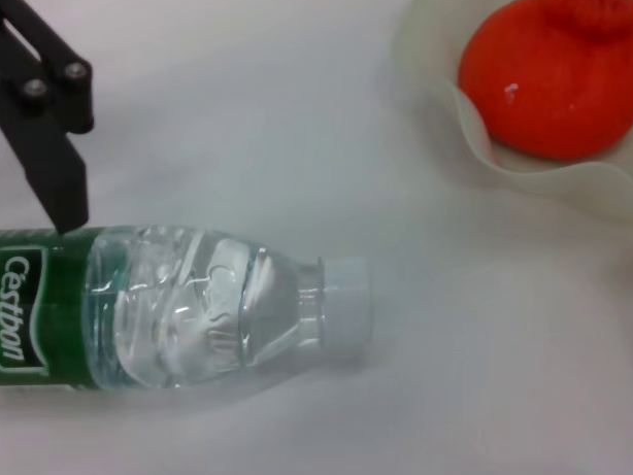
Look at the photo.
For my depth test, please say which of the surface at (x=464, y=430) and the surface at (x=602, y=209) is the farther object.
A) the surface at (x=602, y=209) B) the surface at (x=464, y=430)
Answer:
A) the surface at (x=602, y=209)
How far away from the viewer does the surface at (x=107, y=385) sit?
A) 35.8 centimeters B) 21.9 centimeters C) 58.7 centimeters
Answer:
B) 21.9 centimeters
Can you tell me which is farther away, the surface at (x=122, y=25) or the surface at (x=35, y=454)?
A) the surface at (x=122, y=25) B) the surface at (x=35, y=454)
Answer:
A) the surface at (x=122, y=25)
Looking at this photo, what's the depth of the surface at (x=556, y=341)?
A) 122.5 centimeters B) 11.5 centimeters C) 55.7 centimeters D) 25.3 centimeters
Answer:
D) 25.3 centimeters
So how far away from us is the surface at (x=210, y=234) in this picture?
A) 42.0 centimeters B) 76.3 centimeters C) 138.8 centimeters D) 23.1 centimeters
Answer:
D) 23.1 centimeters
